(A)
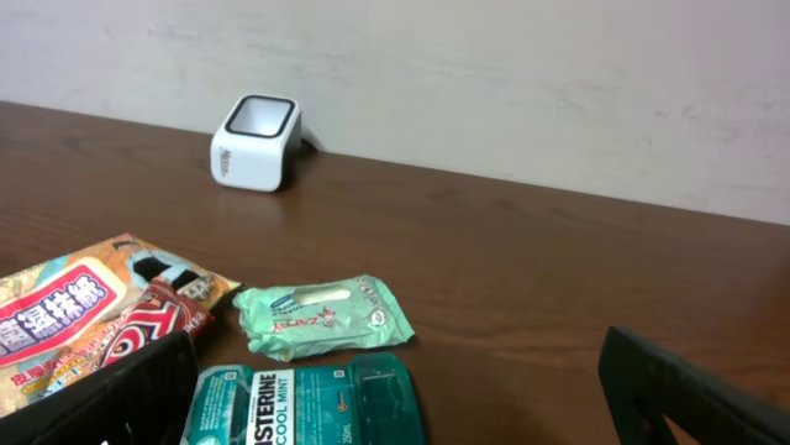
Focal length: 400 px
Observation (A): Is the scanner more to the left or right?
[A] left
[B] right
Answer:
A
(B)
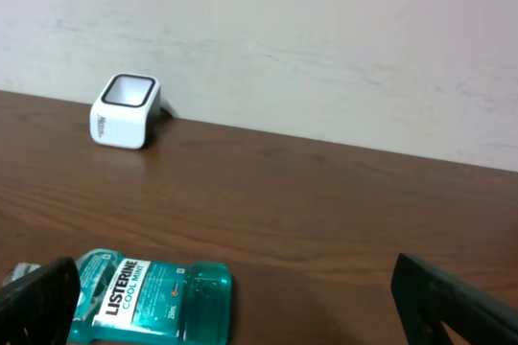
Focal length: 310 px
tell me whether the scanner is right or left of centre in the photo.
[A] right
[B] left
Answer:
B
